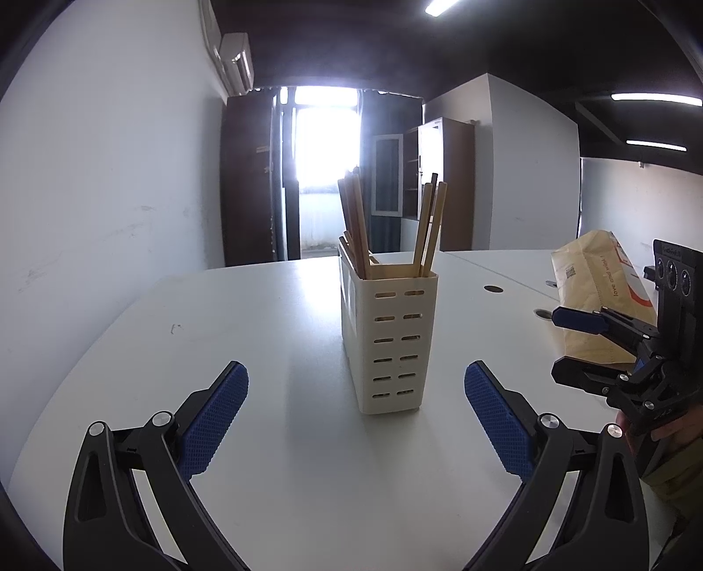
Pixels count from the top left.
what depth is the cream slotted plastic utensil holder at (x=389, y=338) at
Report lengths in m. approx. 0.25 m
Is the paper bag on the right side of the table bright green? No, the paper bag is brown.
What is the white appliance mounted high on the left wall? An air conditioner.
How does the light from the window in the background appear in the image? The window is overexposed and appears as a bright white glare.
The spot at (x=271, y=390) from the cream slotted plastic utensil holder at (x=389, y=338), distance? Report lengths in m. approx. 0.18 m
Camera distance of the spot at (x=271, y=390)? Report lengths in m. approx. 0.33 m
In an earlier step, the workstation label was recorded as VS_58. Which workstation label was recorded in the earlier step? The recorded workstation label was VS_58.
